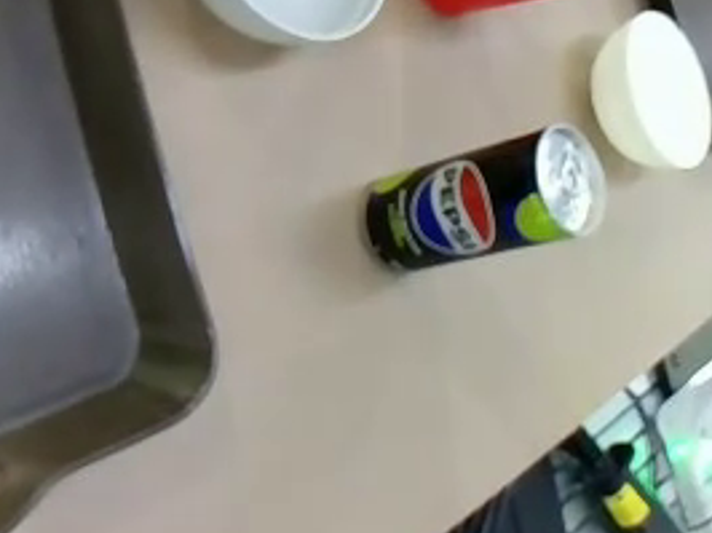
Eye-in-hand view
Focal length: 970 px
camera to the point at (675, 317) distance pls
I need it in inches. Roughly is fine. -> It's about 28 in away.
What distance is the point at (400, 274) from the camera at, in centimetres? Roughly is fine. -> Around 53 cm.
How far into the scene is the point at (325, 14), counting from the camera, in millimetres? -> Looks like 465 mm.
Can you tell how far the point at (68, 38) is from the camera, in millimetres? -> Somewhere near 399 mm.
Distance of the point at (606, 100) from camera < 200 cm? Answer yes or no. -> Yes.
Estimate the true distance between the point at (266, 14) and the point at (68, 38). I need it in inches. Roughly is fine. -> ~3 in
